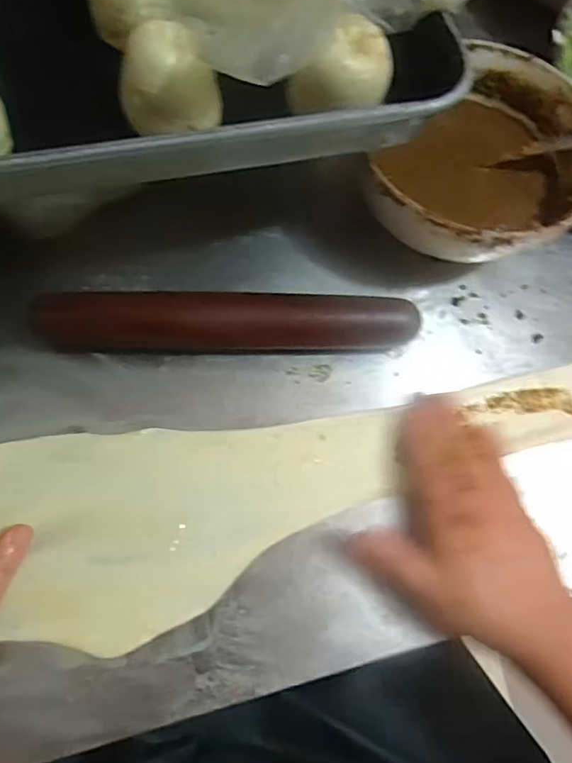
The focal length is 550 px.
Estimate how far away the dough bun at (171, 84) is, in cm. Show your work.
Edges: (170, 20), (170, 134)
Physical span ≈ 6.8 cm
Span in pixels = 134 - 20 = 114 px
Distance from the camera = focal length × physical span / span in pixels = 550 × 6.8 / 114 = 32.8 cm
